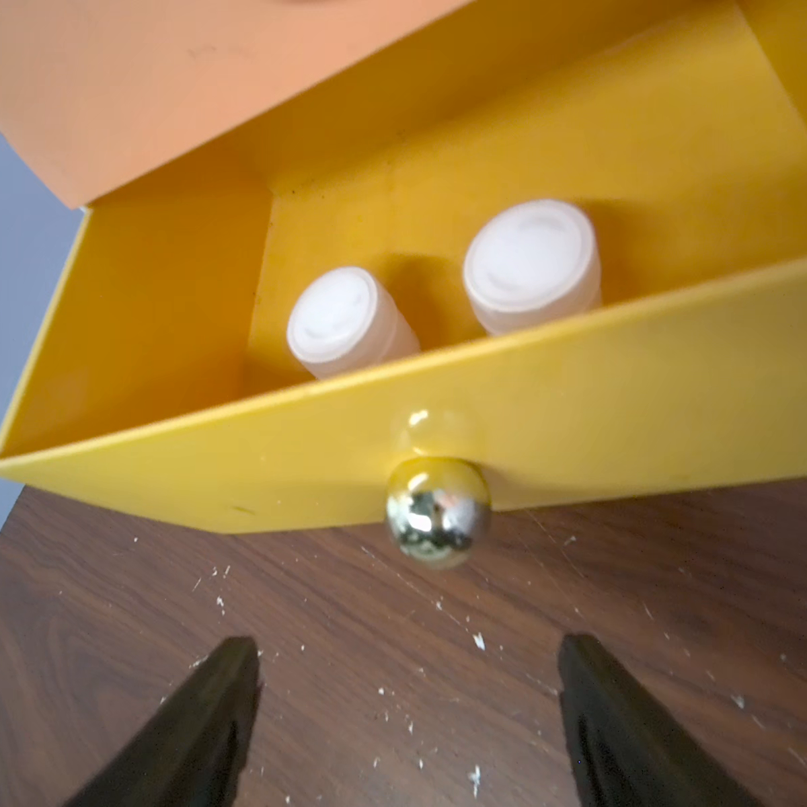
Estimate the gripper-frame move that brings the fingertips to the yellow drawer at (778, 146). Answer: Right 107 mm, up 92 mm, forward 79 mm
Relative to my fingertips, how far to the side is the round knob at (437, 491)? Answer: Right 10 mm
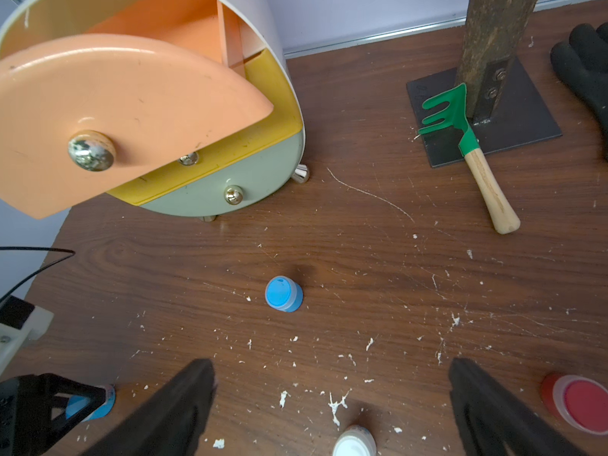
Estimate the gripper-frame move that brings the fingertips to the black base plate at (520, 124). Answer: Right 243 mm, up 54 mm, forward 271 mm
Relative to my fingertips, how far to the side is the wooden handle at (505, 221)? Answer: Right 189 mm
